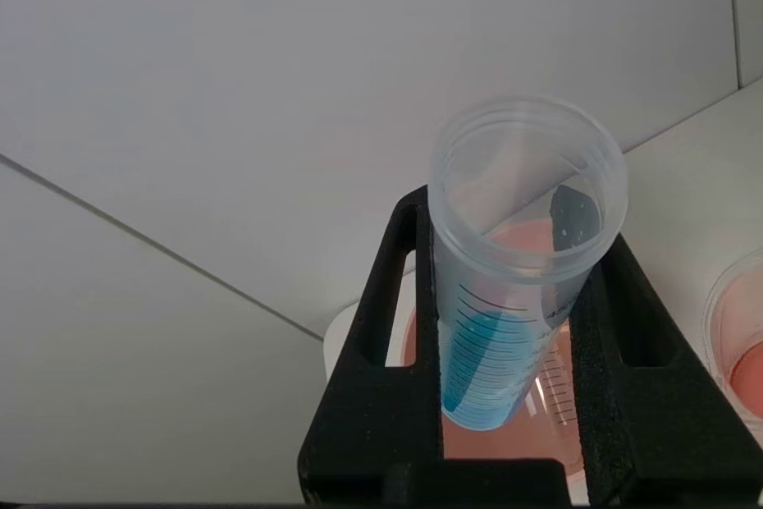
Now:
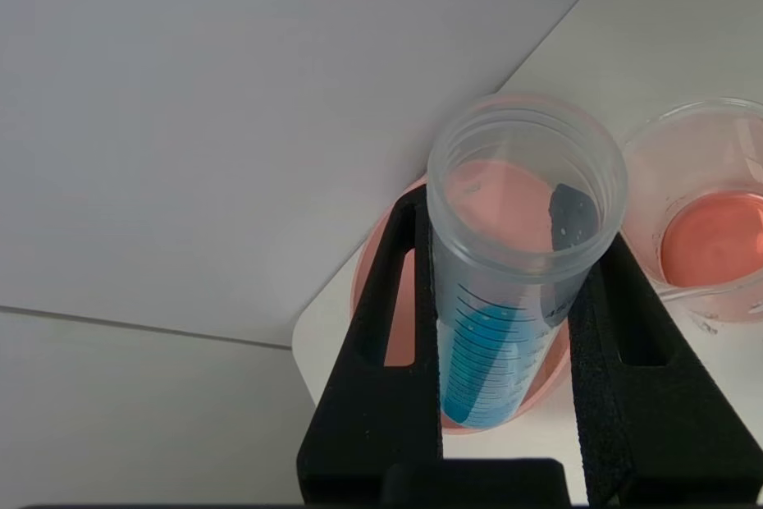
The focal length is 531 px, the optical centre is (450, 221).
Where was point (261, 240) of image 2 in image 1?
[339, 229]
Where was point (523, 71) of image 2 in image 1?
[636, 153]
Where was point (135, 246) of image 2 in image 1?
[231, 197]
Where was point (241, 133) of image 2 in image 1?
[366, 127]
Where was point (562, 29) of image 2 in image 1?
[687, 126]
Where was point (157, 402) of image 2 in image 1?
[185, 346]
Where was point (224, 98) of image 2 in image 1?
[365, 91]
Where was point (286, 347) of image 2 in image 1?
[320, 338]
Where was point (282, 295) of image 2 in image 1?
[335, 287]
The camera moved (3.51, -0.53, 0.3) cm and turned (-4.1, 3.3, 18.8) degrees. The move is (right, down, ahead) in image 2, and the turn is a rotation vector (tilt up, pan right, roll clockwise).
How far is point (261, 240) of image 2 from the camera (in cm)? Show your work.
Match in image 1: (339, 229)
Lens distortion: small
Corrected for the turn = (339, 229) rotated by (4.1, -3.3, -18.8) degrees = (310, 232)
Parallax in x = 310 − 261 = 49 px
Pixels from centre = 310 − 450 = -140 px
Depth = (focal length × move right − pixels from centre × move ahead) ÷ parallax = (531 × 3.51 − (-140) × 0.3) ÷ 49 = (1863.81 − (-42)) ÷ 49 = 1905.81 ÷ 49 = 38.9 cm
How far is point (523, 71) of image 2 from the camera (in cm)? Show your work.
Match in image 1: (636, 153)
Lens distortion: small
Corrected for the turn = (636, 153) rotated by (4.1, -3.3, -18.8) degrees = (568, 64)
Parallax in x = 568 − 523 = 45 px
Pixels from centre = 568 − 450 = 118 px
Depth = (focal length × move right − pixels from centre × move ahead) ÷ parallax = (531 × 3.51 − 118 × 0.3) ÷ 45 = (1863.81 − 35.4) ÷ 45 = 1828.41 ÷ 45 = 40.6 cm
